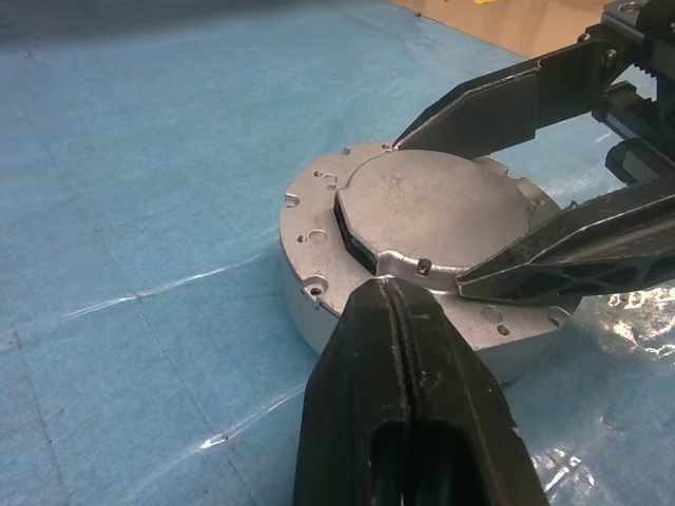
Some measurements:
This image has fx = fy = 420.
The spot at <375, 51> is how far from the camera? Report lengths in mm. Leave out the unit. 343
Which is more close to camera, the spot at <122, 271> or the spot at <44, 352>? spot at <44, 352>
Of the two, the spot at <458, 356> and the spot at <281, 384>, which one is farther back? spot at <281, 384>
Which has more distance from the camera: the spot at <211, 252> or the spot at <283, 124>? spot at <283, 124>
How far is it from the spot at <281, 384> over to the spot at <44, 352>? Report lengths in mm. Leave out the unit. 75
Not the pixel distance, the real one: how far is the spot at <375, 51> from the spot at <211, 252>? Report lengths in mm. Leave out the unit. 260
